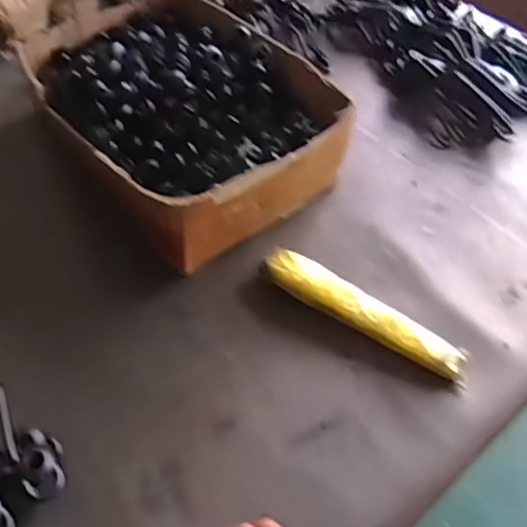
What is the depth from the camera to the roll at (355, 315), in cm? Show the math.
Edges: (265, 257), (463, 377)
Real size across the line of sight ≈ 26.5 cm
Apparent size = √((463 - 265)² + (377 - 257)²) = 232 px
Focal length ≈ 530 px
Depth = focal length · real size / apparent size = 530 · 26.5 / 232 = 60.5 cm
